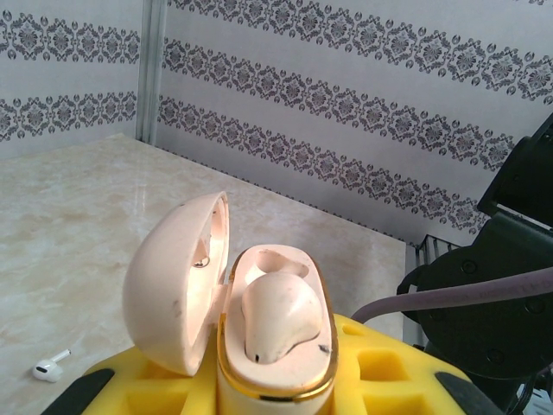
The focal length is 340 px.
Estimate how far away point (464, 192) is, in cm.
66.8
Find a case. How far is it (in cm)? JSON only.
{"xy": [276, 260], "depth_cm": 9.3}
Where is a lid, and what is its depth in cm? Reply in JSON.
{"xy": [174, 277], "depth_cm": 5.9}
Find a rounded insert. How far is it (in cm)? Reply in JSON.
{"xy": [278, 316], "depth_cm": 5.9}
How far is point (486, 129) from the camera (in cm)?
61.8
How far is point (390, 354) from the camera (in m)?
0.07
